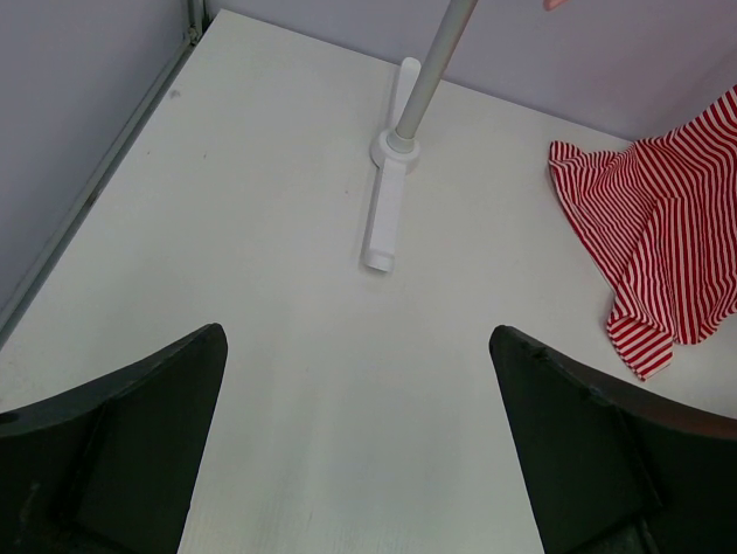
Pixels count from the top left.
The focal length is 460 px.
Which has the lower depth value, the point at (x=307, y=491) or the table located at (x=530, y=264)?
The point at (x=307, y=491)
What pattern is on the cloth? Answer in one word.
Striped
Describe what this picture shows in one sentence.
Two dark gripper fingers are over a white tabletop that holds a pole on a white base and a red and white cloth.
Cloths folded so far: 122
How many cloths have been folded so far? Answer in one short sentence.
122 cloths have been folded so far.
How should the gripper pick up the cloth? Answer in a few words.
Pinch a raised fold and lift.
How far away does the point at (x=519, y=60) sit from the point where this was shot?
0.664 meters
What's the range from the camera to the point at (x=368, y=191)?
0.556 meters
